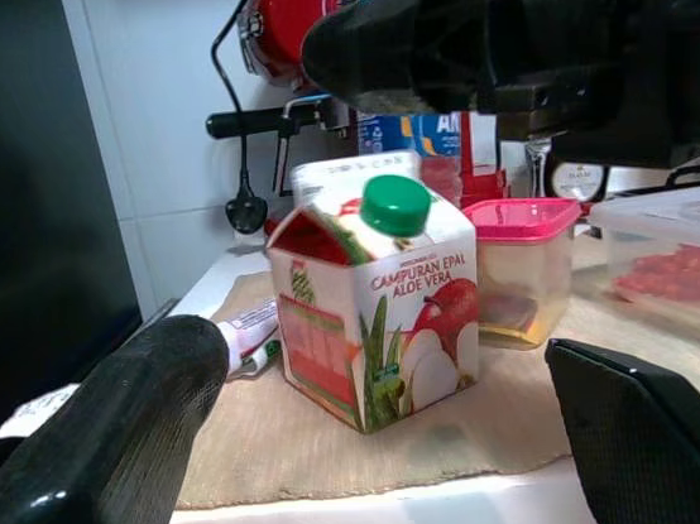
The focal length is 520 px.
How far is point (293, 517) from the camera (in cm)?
17.2
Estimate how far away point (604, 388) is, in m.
0.080
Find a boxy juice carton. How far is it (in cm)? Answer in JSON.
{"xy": [374, 269], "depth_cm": 19.2}
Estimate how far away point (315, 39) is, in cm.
15.2
